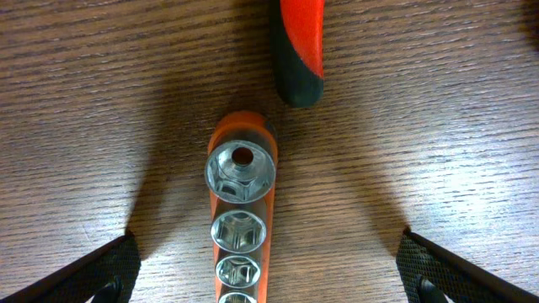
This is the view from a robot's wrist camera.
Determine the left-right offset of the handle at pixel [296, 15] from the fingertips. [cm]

Relative to the jaws, the side-to-side position of the handle at pixel [296, 15] is 0.7 centimeters to the right.

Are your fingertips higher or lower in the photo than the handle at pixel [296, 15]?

The fingertips are lower in the photo.

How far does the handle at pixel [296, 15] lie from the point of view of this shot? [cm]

The distance between the lens and the handle at pixel [296, 15] is 5.8 centimeters.

